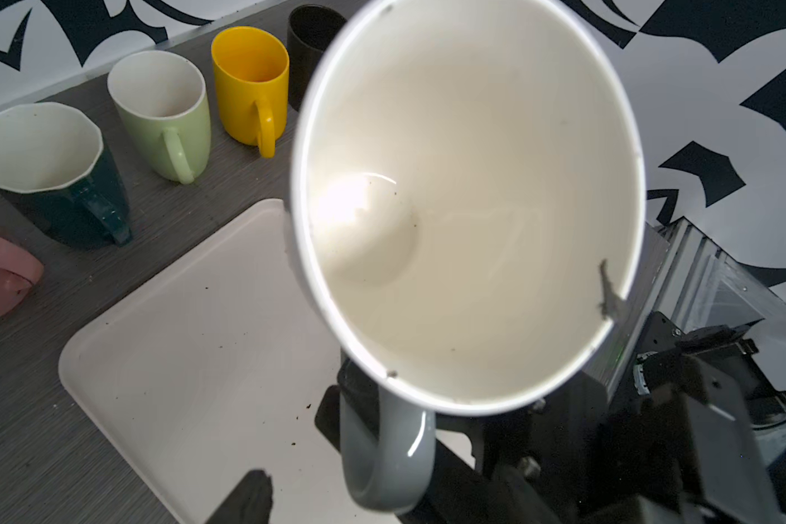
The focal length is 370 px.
Best lateral move for the gripper to line up with the handle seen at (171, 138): left.
In image terms, the vertical direction the beige tray seen at (201, 370) must move to reach the handle is up.
The pale green ceramic mug is the target; the vertical direction the beige tray seen at (201, 370) needs to travel in the image is up.
The correct sideways move for the gripper to avoid the beige tray seen at (201, 370) is to the right.
Horizontal side of the pale green ceramic mug where the fingertips appear: right
